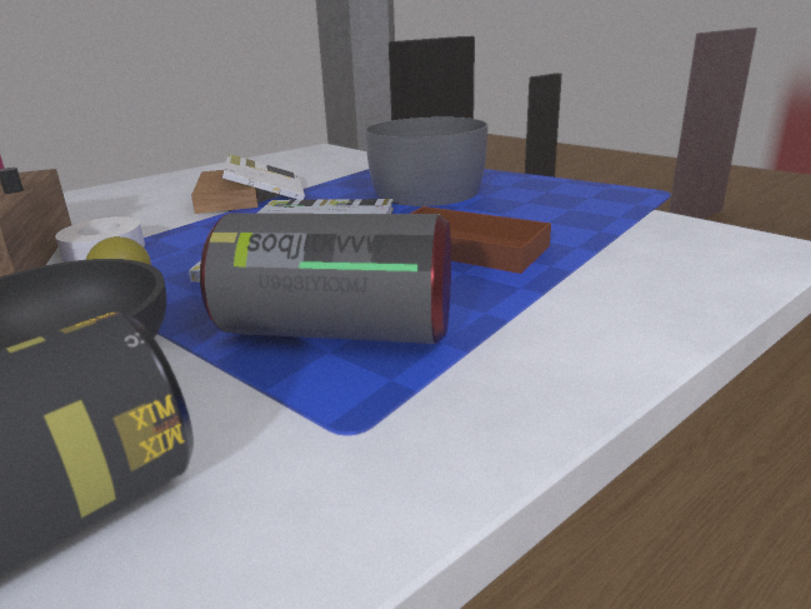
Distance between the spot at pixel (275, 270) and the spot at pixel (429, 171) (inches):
10.5 inches
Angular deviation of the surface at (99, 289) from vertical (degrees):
23°
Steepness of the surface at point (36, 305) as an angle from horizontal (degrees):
59°
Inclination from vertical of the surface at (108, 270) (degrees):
4°
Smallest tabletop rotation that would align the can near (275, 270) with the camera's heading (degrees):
81°
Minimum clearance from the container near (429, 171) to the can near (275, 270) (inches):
7.9 inches
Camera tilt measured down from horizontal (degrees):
26°
